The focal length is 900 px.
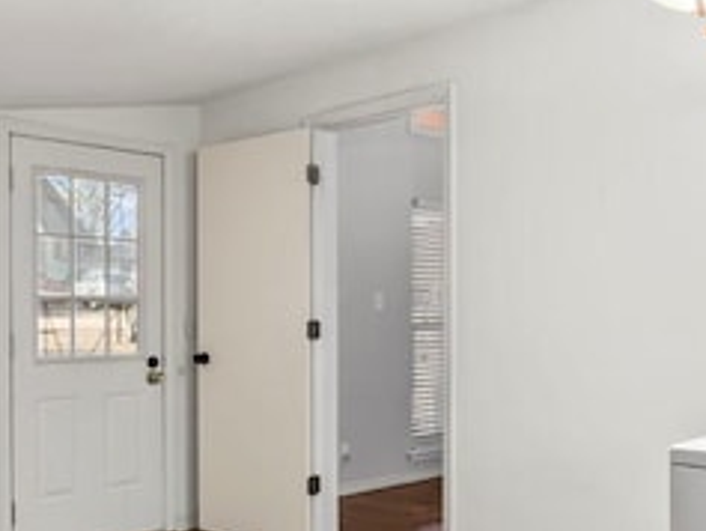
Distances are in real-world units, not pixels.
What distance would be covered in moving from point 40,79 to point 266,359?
1602mm

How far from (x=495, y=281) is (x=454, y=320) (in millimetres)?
245

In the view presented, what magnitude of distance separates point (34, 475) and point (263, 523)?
110 centimetres

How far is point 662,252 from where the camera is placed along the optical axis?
9.41 feet

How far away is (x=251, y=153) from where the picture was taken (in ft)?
14.5

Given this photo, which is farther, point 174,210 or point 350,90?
point 174,210

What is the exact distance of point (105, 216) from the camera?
4.63 metres

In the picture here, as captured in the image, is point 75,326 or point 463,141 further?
point 75,326

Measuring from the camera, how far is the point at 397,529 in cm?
467

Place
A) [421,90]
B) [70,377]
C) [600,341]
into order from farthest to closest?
[70,377]
[421,90]
[600,341]

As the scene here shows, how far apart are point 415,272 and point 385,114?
2259 mm

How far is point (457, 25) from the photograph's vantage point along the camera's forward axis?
352cm

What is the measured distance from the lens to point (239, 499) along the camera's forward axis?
4.45 meters

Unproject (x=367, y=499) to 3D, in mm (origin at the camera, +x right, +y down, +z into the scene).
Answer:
(99, 1438, 5408)

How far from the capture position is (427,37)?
12.0 ft

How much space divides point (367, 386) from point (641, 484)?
294 cm

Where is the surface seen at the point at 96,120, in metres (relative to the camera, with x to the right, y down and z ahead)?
(-1.25, -0.70, 4.56)

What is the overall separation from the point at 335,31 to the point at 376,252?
248 centimetres

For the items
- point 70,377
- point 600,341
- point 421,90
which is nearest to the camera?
point 600,341

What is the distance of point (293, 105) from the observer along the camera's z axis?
433 centimetres

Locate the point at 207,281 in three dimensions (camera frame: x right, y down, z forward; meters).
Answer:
(-0.74, 0.09, 4.69)

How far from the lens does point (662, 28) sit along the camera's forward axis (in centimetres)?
290

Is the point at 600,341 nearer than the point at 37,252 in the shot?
Yes
